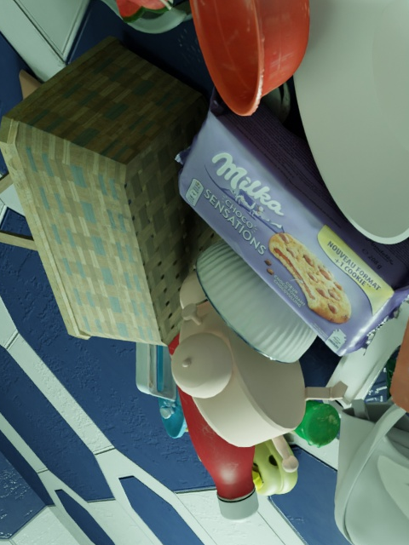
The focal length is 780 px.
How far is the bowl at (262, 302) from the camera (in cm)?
63.4
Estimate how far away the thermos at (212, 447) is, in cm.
82.7
